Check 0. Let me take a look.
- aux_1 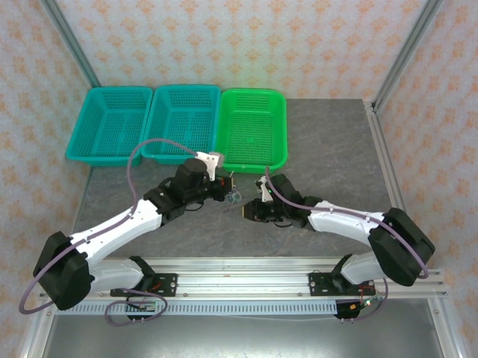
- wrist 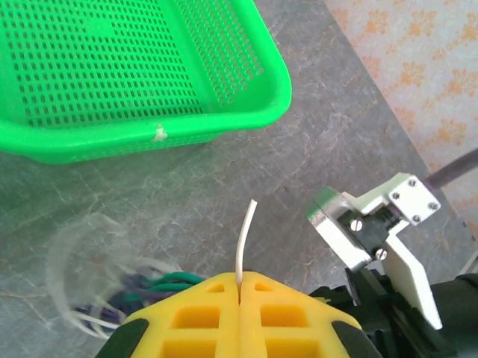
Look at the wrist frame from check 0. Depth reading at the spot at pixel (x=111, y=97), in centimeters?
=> It's roughly 28.6 centimetres from the lens.
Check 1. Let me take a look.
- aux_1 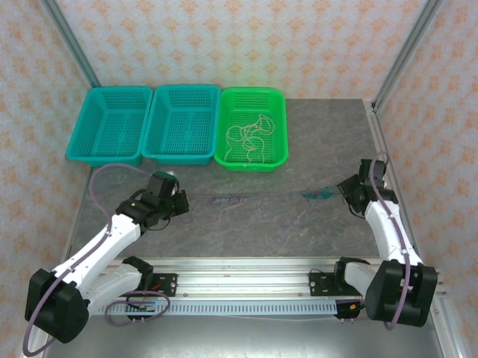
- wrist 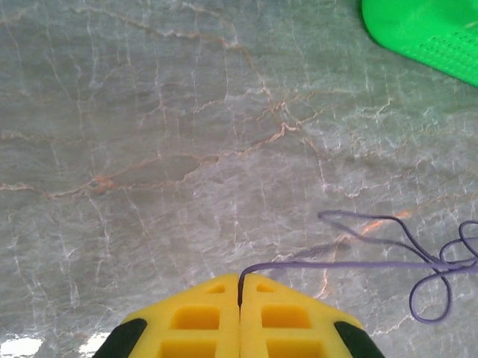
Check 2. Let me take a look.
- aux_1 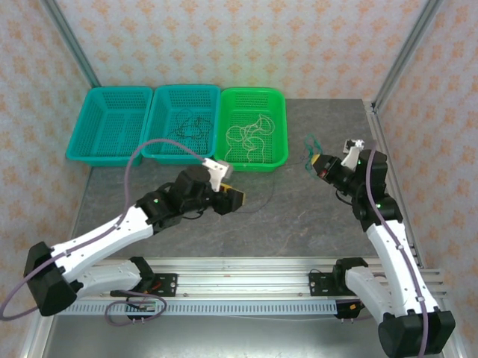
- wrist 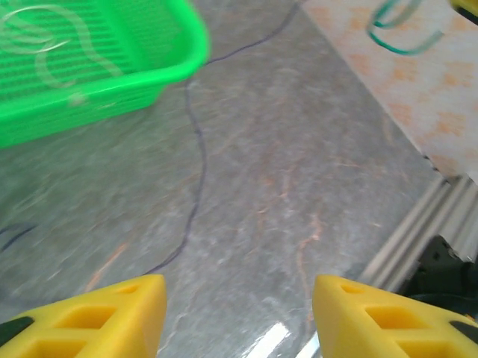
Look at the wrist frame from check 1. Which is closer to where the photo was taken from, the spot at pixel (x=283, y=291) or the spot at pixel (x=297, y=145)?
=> It looks like the spot at pixel (x=283, y=291) is nearer.
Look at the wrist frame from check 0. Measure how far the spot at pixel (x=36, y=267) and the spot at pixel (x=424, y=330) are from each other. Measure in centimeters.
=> Around 24.4 centimetres.
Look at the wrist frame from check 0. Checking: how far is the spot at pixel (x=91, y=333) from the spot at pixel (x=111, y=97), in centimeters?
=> 20.6 centimetres
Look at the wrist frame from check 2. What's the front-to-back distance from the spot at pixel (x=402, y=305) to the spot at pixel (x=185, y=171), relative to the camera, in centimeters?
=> I'd say 26.5 centimetres.
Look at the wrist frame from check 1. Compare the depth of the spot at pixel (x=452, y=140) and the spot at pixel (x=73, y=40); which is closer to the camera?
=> It looks like the spot at pixel (x=73, y=40) is nearer.
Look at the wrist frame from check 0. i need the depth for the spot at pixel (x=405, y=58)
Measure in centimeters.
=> Around 61.2 centimetres.
